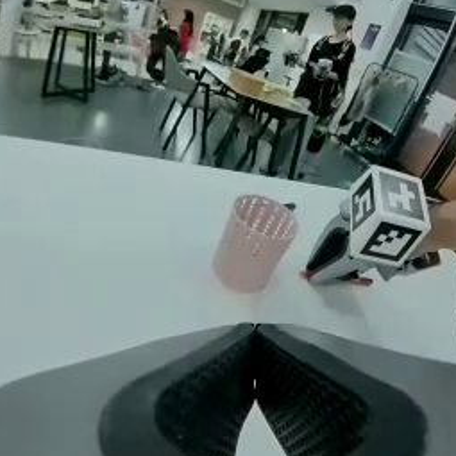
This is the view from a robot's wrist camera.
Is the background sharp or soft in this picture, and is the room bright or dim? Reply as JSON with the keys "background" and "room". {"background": "soft", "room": "bright"}
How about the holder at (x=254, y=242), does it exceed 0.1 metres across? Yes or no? No.
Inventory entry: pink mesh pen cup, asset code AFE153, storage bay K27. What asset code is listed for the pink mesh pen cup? The asset code listed for the pink mesh pen cup is AFE153.
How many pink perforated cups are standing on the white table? There is one pink perforated cup on the white table.
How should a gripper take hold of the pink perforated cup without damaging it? Gently, by its sides
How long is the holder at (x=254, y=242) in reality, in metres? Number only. 0.128
